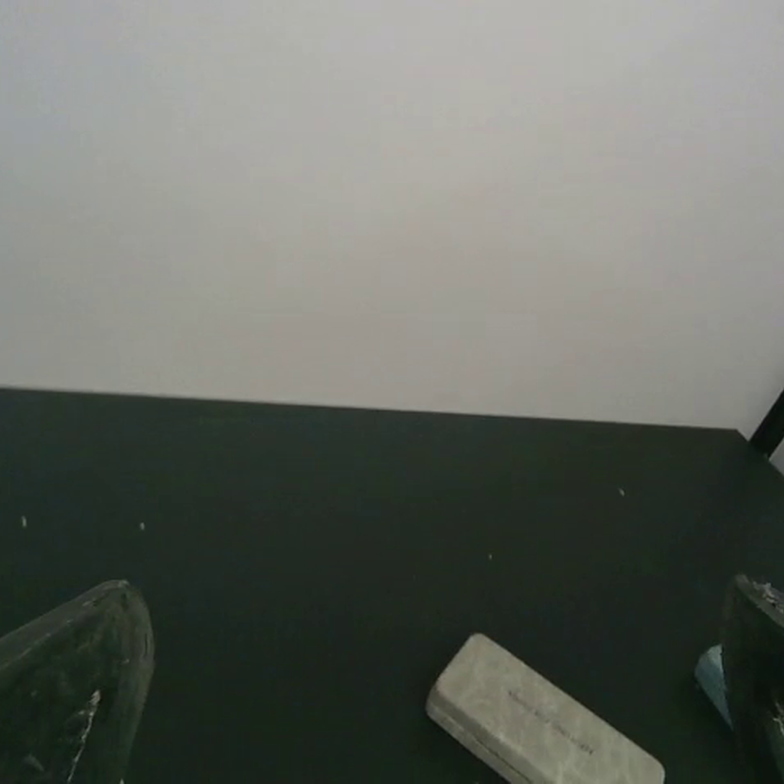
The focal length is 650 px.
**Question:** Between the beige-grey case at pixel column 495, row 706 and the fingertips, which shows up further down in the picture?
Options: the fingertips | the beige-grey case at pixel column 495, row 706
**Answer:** the beige-grey case at pixel column 495, row 706

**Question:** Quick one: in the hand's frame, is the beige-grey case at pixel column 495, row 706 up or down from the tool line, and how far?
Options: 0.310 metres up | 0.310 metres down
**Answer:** 0.310 metres down

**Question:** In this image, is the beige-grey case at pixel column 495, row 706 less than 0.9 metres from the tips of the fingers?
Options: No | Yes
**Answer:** Yes

